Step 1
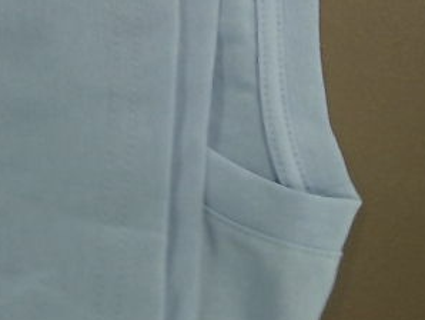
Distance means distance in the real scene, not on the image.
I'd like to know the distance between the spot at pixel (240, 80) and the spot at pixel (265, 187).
3.6 cm.
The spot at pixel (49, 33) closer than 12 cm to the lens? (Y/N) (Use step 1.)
N.
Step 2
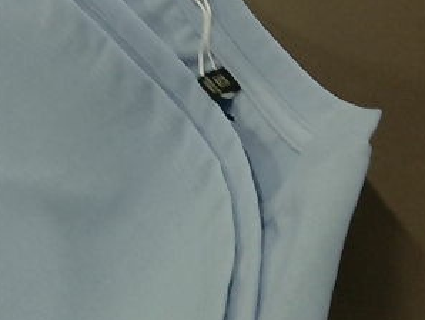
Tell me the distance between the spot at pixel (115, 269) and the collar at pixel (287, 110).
10.6 cm.
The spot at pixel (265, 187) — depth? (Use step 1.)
22.0 cm.
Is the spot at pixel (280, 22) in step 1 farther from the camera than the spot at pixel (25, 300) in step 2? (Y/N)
N.
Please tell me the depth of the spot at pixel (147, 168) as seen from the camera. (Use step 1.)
20.9 cm.
